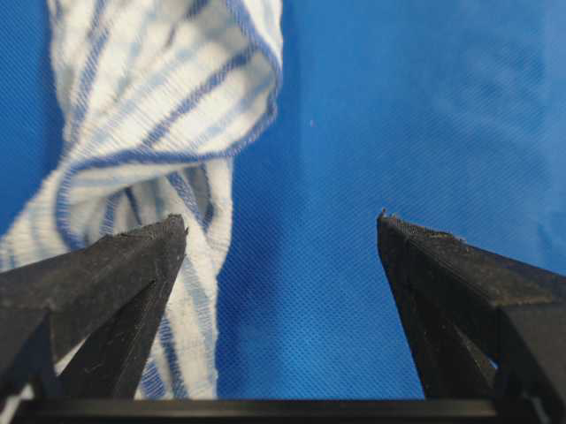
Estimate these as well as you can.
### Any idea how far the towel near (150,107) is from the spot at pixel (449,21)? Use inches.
5.2 inches

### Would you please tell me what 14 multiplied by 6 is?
It is 84.

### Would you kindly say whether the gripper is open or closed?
The gripper is open, with a wide gap between its two jaws.

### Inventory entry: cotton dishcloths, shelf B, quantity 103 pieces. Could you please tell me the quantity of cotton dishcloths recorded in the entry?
103 pieces

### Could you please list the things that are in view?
I can see a crumpled striped cloth, a blue fabric surface beneath it, and the dark jaws of the gripper.

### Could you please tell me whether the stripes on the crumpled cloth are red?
No, they are blue.

